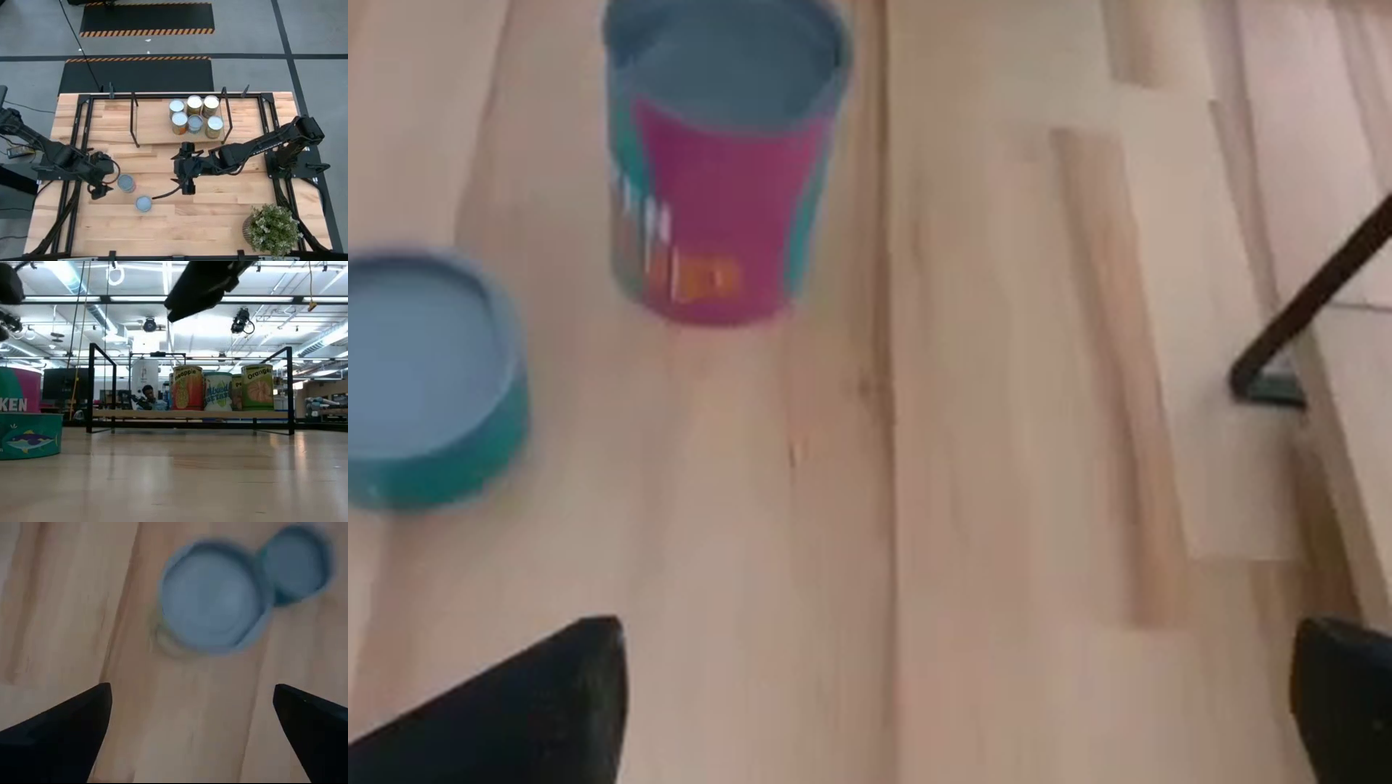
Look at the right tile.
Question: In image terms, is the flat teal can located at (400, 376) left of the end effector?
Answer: Yes

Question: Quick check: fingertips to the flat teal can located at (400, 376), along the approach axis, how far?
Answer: 16.2 centimeters

